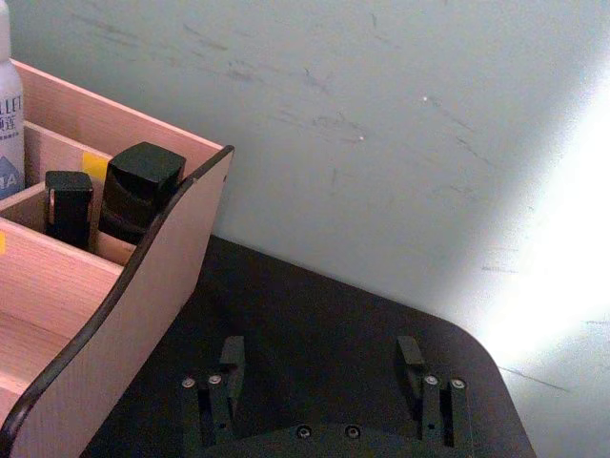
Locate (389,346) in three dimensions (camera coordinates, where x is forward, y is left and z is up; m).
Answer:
(0.362, -0.084, -0.114)

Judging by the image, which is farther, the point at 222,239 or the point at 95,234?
the point at 222,239

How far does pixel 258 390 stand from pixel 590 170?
1.133 feet

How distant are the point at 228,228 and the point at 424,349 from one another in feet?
0.786

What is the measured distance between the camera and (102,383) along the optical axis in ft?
0.615

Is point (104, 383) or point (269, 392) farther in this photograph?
point (269, 392)

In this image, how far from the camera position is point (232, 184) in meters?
0.382

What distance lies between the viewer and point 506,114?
321 millimetres

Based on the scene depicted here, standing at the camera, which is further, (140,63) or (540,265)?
(540,265)

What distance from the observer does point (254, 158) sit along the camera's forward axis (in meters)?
0.366

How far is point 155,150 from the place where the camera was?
198 millimetres

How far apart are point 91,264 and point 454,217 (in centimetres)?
32.1

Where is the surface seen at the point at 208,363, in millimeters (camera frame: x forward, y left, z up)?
(272, 69, -97)

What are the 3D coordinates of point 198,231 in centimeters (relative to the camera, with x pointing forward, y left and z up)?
(25.7, 7.1, -0.1)

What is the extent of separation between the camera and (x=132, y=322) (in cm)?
19.4

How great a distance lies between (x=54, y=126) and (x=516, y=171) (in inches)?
15.20

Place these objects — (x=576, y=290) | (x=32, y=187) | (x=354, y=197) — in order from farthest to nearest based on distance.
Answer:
(x=576, y=290) → (x=354, y=197) → (x=32, y=187)

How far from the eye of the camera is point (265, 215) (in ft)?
1.298

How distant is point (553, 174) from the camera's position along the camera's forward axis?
13.48 inches

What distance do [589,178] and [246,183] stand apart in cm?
32.2

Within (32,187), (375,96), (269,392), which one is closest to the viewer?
(32,187)

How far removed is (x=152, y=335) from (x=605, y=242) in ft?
1.392

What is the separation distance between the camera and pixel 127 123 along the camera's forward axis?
26.1cm
